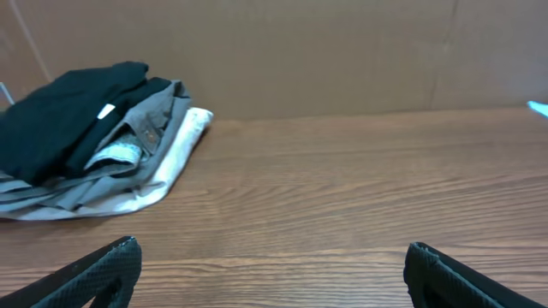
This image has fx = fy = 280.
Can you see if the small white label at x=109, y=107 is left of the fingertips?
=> Yes
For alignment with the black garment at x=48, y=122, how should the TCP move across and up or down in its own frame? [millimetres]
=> Left 275 millimetres, down 40 millimetres
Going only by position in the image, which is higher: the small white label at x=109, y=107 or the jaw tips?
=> The small white label at x=109, y=107
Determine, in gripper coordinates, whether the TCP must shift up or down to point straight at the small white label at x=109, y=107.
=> Down
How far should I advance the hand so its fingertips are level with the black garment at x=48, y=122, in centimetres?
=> 24.6 centimetres
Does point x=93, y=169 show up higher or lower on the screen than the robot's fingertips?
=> Higher
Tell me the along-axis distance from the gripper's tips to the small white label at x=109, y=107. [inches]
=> 11.2 inches
